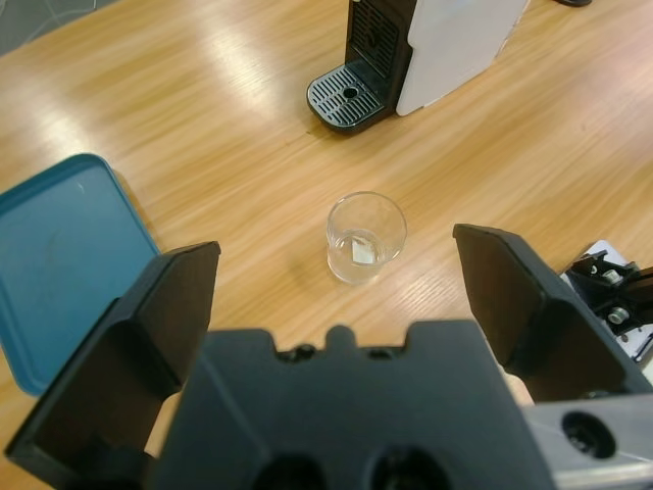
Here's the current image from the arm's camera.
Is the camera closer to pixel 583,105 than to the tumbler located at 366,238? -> No
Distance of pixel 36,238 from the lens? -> 32.8 cm
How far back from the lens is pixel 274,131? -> 38.7 cm
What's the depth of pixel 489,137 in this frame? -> 40.2 cm
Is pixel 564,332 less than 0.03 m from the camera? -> No
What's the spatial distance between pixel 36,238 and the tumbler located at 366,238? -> 36.7 cm
